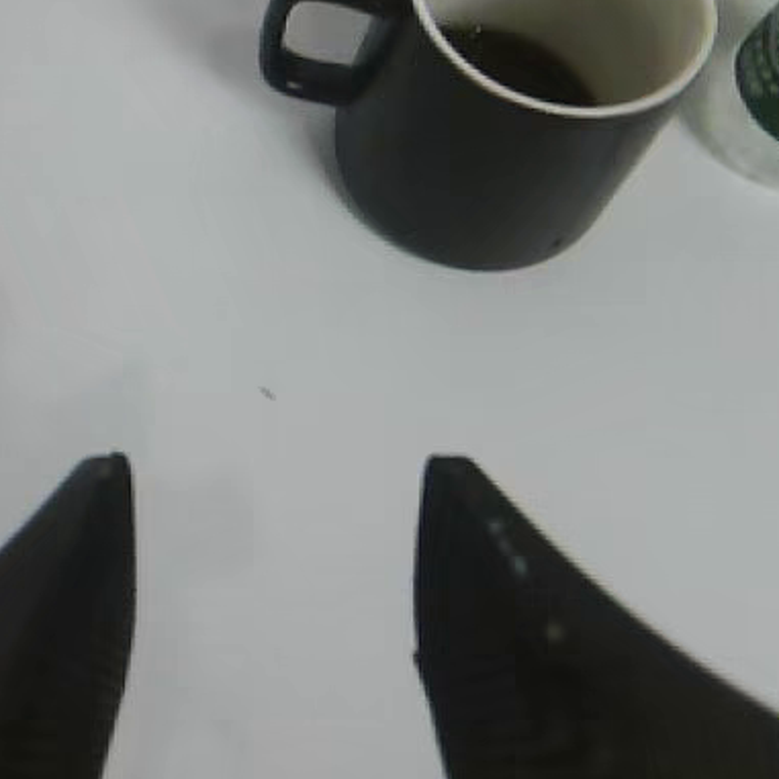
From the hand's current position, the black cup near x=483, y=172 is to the right.
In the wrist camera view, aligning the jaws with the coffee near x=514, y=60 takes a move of 0.079 m right and 0.020 m up.
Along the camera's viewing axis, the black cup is 0.270 m out.
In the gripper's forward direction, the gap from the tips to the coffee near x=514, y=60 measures 0.223 m.
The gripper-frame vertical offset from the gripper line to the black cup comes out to 0.001 m up.
